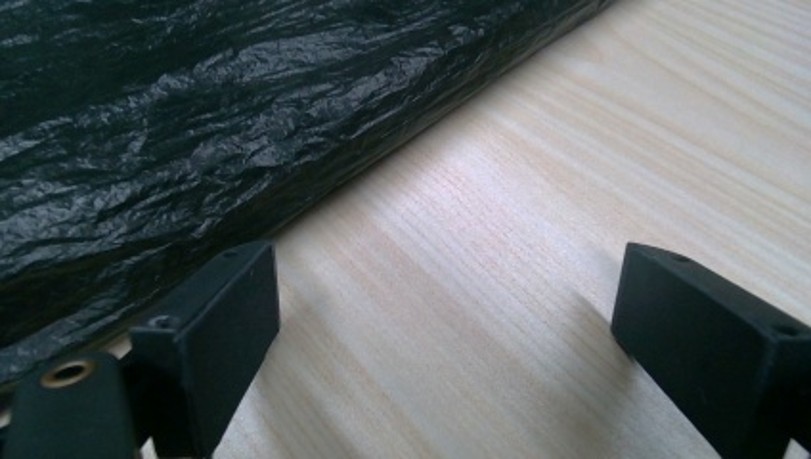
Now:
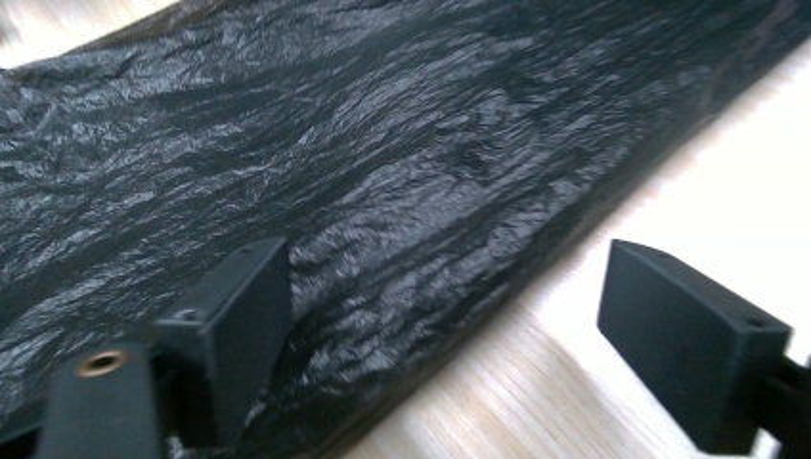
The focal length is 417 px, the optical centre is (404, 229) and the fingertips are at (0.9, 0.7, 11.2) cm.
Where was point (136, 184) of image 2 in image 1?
[18, 27]
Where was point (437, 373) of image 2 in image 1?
[332, 199]
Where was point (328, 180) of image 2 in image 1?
[233, 29]
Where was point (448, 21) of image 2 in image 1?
out of view
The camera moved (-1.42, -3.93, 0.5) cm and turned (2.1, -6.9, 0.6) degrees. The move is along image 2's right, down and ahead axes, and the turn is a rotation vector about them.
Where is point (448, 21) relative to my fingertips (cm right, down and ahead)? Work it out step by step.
In image 1: out of view, so can't triangulate
Depth by eye ≈ 18.5 cm
Right of the camera = (x - centre x) * depth / focal length = (448 - 404) * 18.5 / 417 = 2.0 cm
Down from the camera = (y - centre y) * depth / focal length = (21 - 229) * 18.5 / 417 = -9.2 cm
Offset = (right, down, depth) - fingertips = (2.0, -9.2, 18.5) - (0.9, 0.7, 11.2) = (1.1, -9.9, 7.3) cm
Is that point where the fingertips would close? no
